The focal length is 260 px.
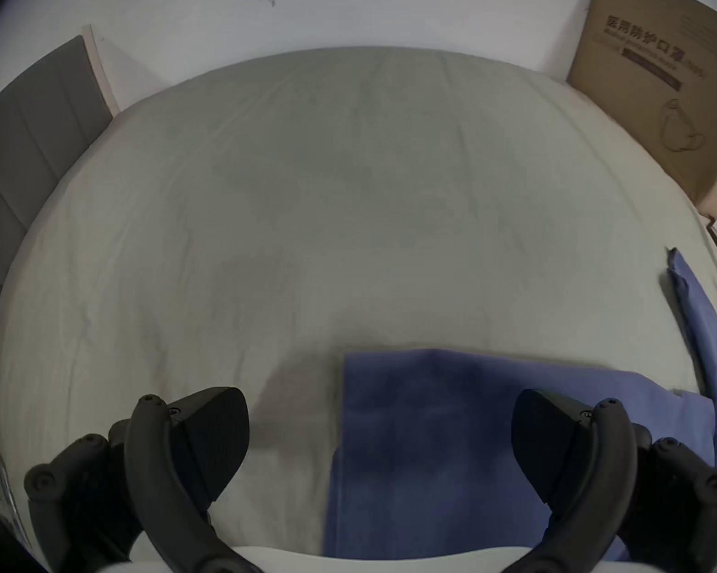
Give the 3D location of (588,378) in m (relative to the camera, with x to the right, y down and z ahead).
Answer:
(0.124, 0.054, 0.099)

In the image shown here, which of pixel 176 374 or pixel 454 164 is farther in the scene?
pixel 454 164

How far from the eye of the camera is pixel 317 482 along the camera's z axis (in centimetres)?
9.0

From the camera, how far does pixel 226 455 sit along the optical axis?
0.069 metres

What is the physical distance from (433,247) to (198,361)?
0.478 ft

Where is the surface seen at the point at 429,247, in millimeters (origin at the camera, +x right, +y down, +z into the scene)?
(42, -23, 146)

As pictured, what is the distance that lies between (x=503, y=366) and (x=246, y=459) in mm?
128

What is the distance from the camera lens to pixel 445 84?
0.962ft

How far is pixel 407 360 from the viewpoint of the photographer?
11.5 cm

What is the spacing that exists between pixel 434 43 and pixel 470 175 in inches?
25.00

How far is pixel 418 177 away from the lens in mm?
178

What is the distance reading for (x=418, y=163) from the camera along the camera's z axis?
7.34 inches

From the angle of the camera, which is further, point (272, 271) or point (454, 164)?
point (454, 164)

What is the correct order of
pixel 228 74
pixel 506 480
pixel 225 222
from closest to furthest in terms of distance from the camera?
pixel 506 480 < pixel 225 222 < pixel 228 74

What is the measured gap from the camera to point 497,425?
0.319 feet

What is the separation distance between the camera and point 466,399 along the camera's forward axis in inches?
4.12

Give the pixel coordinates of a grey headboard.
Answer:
[14, 164]

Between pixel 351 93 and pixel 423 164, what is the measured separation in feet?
0.584
